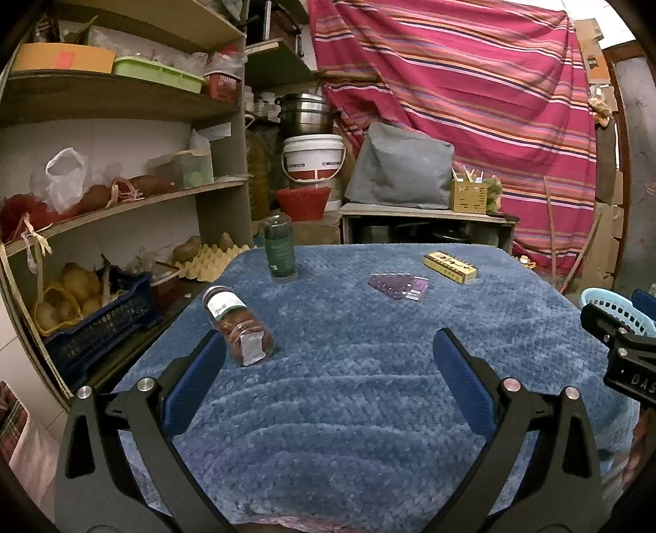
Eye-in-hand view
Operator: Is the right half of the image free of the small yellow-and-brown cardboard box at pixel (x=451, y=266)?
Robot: no
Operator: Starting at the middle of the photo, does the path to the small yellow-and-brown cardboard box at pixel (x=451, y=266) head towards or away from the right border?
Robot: towards
